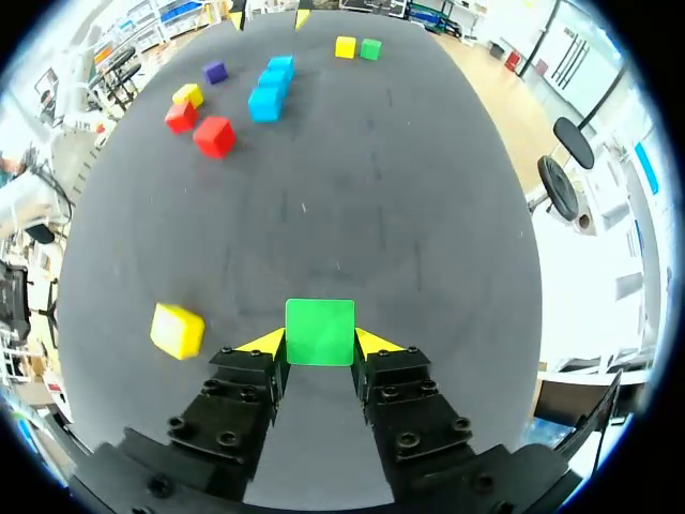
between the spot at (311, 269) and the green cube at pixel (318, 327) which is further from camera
The spot at (311, 269).
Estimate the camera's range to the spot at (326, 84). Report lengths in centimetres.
24.4 centimetres.
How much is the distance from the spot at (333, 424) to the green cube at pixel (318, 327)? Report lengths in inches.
4.8 inches.
